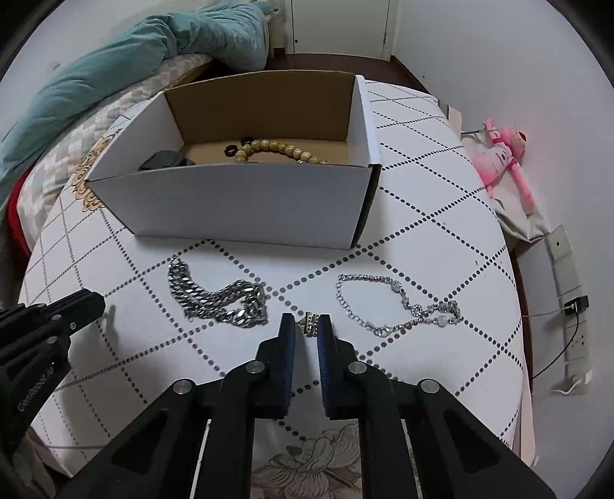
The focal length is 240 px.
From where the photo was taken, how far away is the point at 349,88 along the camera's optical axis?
0.147 meters

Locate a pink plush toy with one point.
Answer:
(503,157)

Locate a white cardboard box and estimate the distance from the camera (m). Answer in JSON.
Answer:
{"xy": [245, 200], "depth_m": 0.112}

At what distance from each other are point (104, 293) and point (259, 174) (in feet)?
0.522

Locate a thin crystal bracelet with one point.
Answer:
(399, 303)

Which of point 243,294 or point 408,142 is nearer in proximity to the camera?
point 243,294

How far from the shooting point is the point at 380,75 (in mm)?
1243

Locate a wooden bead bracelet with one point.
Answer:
(279, 147)

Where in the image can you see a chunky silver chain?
(218, 297)

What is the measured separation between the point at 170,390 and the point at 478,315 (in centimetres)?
17.5

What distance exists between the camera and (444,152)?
0.642ft

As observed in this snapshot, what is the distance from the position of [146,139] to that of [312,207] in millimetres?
158

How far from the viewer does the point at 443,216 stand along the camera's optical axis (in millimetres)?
160

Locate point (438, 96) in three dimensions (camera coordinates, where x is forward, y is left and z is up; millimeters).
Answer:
(912, -730, 903)

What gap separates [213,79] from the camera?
0.464ft

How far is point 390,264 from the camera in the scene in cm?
14.4

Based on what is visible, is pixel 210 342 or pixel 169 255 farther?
pixel 169 255

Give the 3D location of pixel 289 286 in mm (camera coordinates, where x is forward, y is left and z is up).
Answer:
(140, 9, -15)

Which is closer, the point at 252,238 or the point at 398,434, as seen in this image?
the point at 398,434

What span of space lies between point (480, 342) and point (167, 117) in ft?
1.022

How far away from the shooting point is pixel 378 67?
133.8 centimetres

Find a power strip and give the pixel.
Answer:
(565, 268)

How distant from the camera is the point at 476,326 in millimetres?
123
